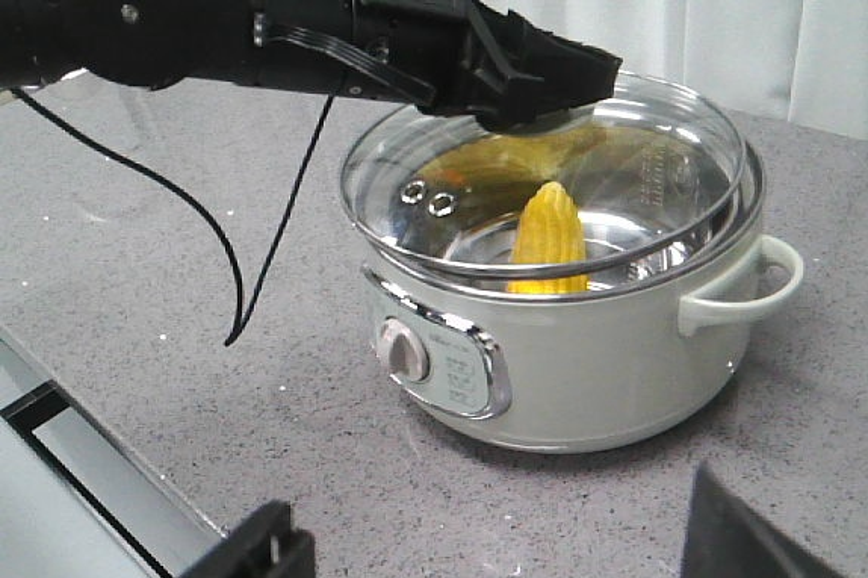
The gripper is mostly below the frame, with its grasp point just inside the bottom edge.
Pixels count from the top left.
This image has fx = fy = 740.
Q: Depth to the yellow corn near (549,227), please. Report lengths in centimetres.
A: 47.8
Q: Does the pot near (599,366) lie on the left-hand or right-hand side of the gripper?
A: right
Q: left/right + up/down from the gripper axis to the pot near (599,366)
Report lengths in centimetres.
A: right: 5.7, then down: 7.4
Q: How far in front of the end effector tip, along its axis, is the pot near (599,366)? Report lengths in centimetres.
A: 25.7
